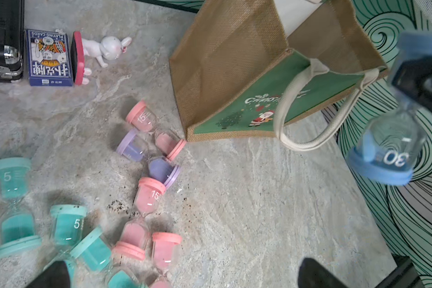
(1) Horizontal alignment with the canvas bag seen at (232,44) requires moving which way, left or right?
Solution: right
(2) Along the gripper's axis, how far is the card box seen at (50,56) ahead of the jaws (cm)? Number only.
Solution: 31.7
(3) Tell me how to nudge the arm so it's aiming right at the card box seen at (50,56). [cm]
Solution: left 21.0 / up 3.0
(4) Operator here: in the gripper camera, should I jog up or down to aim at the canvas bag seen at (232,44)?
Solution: up
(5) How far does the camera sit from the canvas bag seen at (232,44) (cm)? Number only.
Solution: 32.8
